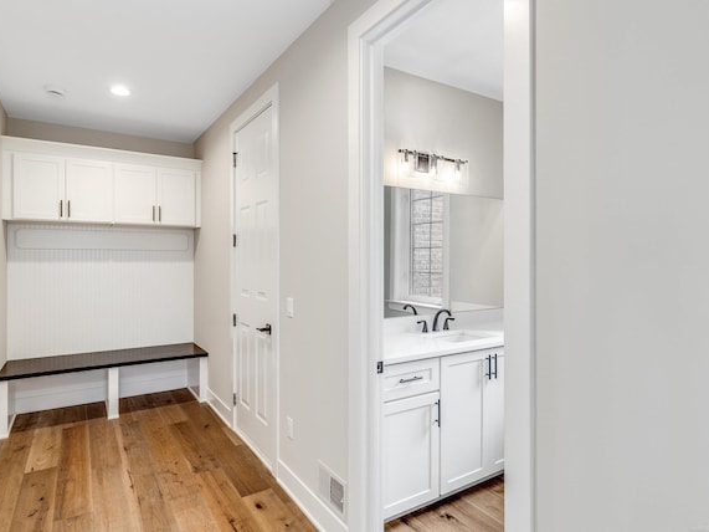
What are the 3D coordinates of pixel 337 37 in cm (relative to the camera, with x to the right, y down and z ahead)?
(-8, -108, 196)

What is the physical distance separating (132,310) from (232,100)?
2.30 meters

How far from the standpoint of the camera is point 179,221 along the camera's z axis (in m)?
4.00

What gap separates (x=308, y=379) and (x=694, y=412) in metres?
1.66

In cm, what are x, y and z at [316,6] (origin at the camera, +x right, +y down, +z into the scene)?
(-19, -127, 204)

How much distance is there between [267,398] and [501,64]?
263 cm

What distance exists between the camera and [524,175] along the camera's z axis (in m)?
1.13

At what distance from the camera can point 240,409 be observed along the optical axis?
3.15 m

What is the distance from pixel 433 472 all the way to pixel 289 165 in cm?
186

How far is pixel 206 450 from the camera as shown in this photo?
114 inches

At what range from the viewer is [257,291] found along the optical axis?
2830 millimetres

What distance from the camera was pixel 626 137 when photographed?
37.5 inches

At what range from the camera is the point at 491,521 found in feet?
7.16

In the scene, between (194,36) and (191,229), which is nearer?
(194,36)

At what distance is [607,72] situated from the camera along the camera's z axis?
0.98 metres

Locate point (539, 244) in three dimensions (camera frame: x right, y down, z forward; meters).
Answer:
(0.49, -0.06, 1.11)

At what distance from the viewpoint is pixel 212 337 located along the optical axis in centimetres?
373

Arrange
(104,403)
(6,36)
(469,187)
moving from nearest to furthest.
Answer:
1. (6,36)
2. (469,187)
3. (104,403)

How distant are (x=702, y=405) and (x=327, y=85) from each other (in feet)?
6.06

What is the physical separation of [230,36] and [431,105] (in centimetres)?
139

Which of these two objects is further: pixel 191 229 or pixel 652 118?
pixel 191 229

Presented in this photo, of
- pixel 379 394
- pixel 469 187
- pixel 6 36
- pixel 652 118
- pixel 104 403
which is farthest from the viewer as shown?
pixel 104 403

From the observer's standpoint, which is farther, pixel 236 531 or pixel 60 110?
pixel 60 110
